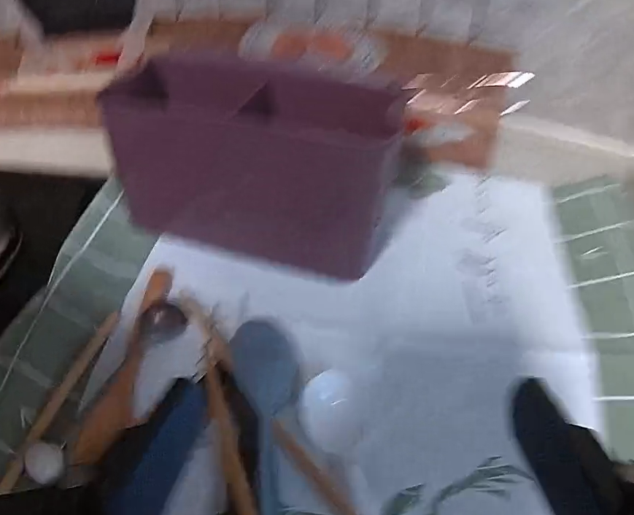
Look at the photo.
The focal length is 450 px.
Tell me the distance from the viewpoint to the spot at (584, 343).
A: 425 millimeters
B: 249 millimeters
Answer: B
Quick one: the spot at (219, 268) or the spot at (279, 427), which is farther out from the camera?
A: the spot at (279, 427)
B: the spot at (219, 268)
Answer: B
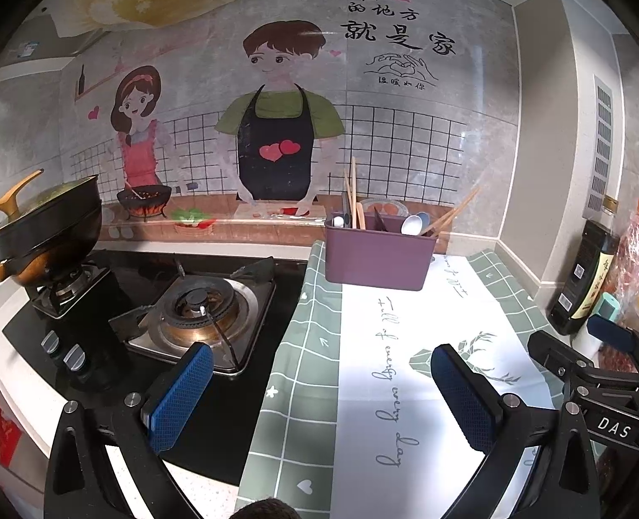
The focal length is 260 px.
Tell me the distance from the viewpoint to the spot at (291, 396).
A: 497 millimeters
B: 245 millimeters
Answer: B
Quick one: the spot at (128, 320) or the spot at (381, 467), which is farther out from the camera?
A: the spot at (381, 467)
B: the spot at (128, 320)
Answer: B
